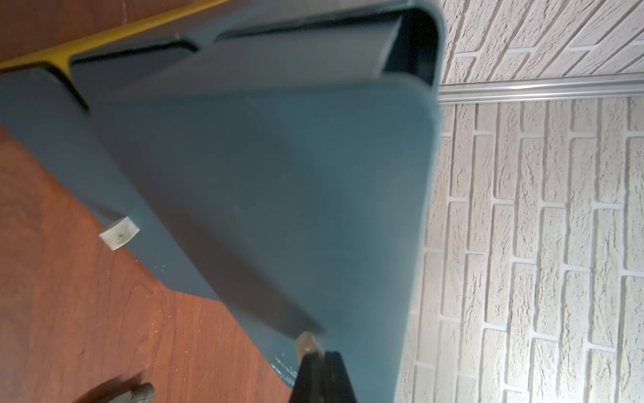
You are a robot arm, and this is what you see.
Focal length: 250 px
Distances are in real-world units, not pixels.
> Checking: how far is the point at (541, 342) from the point at (450, 251)?
25.8 cm.
> Answer this for the image: the point at (88, 6) closer to the camera than the point at (567, 181)? (yes/no)
Yes.
> Pick the nearer of the point at (558, 301) and the point at (79, 243).
The point at (79, 243).
> need distance the point at (88, 6) to the point at (606, 366)
93.8 cm.
> Please tell me the depth of the point at (450, 251) as seen from the camera.
61.7 cm.
